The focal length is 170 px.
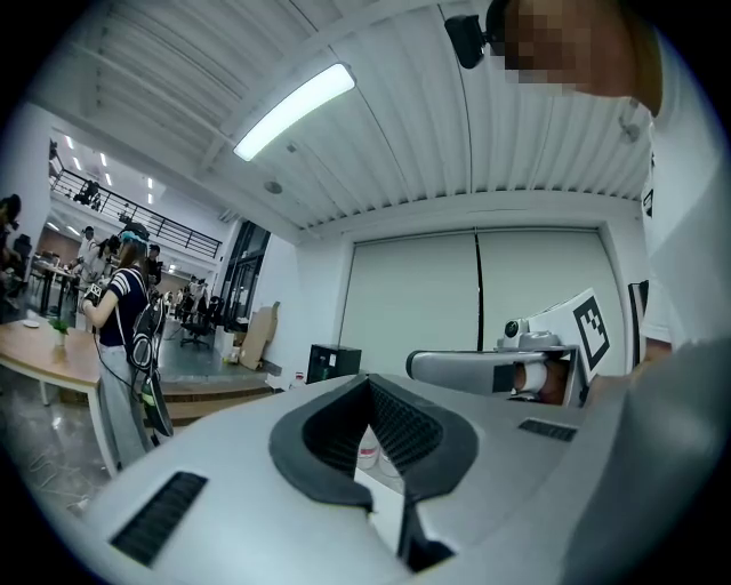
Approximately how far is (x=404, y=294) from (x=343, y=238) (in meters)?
1.344

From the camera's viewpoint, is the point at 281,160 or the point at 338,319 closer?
the point at 281,160

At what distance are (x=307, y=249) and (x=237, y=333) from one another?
2.333 meters

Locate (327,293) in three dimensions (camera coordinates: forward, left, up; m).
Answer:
(2.551, 0.591, -0.035)

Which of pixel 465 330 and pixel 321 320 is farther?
pixel 321 320

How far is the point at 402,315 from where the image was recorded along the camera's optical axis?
2.150m

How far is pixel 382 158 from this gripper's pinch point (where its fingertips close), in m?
2.022

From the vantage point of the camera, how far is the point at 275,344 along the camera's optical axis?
2.776m

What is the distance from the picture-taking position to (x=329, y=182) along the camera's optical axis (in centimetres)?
192.9

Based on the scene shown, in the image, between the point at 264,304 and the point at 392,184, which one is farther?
the point at 264,304

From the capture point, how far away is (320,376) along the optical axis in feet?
5.196

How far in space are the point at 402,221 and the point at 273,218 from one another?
2.134 m

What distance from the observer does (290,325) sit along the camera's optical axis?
2.731m

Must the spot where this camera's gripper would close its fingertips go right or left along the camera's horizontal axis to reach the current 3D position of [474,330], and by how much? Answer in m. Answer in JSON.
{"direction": "right", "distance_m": 1.206}

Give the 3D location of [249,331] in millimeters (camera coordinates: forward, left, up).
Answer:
(2993, 2319, -818)

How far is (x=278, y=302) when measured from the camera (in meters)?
3.037

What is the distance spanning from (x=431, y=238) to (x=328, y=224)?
1688 mm

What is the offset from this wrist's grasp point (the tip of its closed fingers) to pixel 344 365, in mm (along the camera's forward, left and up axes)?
(1514, 228, -685)

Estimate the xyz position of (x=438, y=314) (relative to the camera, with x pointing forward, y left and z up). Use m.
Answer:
(1.961, -0.853, -0.288)

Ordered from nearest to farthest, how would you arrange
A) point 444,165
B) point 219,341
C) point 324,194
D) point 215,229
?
point 444,165, point 324,194, point 219,341, point 215,229

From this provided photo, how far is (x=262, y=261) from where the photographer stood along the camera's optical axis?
4.347 m

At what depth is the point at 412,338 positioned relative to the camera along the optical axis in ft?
6.640

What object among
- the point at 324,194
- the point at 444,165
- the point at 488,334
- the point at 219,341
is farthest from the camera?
the point at 219,341

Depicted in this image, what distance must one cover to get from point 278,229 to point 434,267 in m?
2.632

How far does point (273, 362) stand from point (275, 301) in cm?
114.3

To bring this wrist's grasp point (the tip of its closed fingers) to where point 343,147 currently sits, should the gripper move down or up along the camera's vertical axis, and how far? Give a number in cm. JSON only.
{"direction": "up", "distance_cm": 149.1}

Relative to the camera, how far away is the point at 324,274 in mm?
2669
